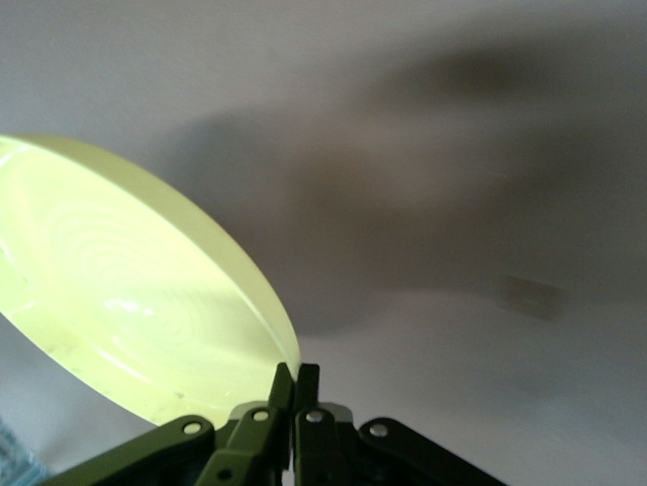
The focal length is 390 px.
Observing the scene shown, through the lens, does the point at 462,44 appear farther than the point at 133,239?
Yes

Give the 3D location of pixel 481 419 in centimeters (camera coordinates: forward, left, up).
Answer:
(27.9, -11.2, -12.6)

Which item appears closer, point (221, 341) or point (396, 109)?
point (221, 341)

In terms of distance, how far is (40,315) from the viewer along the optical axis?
0.638 ft

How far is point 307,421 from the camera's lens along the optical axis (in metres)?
0.115

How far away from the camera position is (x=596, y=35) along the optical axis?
0.155m

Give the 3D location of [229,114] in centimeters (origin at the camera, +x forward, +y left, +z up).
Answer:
(25.4, 6.3, 8.4)

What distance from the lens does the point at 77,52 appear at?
11.39 inches

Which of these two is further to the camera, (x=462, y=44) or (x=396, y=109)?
(x=396, y=109)

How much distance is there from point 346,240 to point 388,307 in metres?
0.055

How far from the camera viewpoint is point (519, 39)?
0.547 ft

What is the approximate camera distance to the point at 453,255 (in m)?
0.229

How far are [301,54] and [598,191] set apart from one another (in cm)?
16.4

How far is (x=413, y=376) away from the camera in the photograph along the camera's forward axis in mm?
288

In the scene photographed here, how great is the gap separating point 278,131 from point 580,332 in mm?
210

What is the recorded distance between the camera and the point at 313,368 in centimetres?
15.5

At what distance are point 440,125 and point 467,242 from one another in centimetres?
6.7

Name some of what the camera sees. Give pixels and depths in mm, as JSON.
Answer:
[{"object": "yellow plate", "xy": [121, 304], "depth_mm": 188}]
